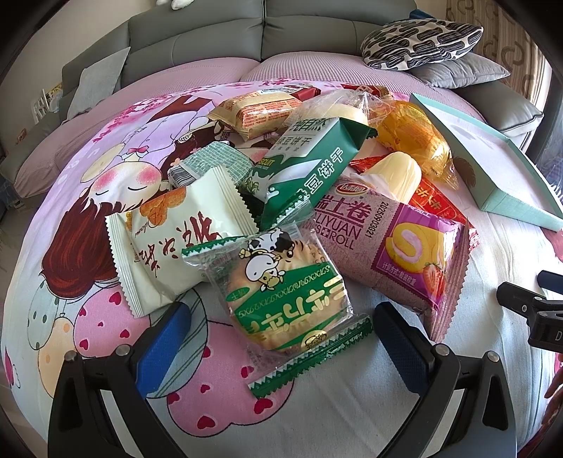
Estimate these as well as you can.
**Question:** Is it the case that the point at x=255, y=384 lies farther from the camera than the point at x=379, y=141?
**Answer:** no

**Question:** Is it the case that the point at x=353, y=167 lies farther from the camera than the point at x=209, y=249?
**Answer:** yes

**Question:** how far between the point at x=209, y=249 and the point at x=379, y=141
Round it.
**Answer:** ~0.19 metres

